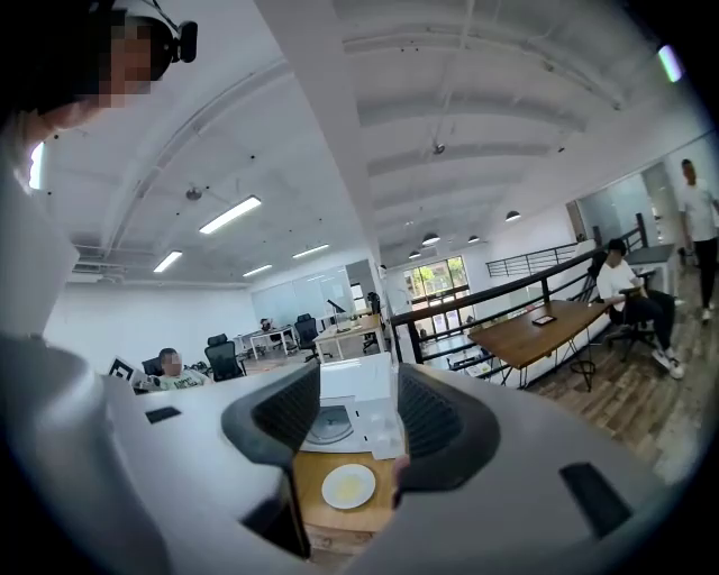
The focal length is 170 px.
The depth at the spot at pixel (381, 182) is 3.34 metres.
The depth at the spot at pixel (392, 194) is 3.82 metres.
From the lens, the spot at pixel (324, 149) is about 2.27 metres away.
Between the spot at pixel (290, 157) and the spot at pixel (409, 183), the one more in the foreground is the spot at pixel (290, 157).
The photo places the spot at pixel (224, 236) at a depth of 3.50 metres.
The camera is separated from the spot at pixel (300, 276) by 5.59 metres.
The Euclidean distance from the spot at pixel (290, 157) to the spot at pixel (224, 236) measures 2.75 metres.
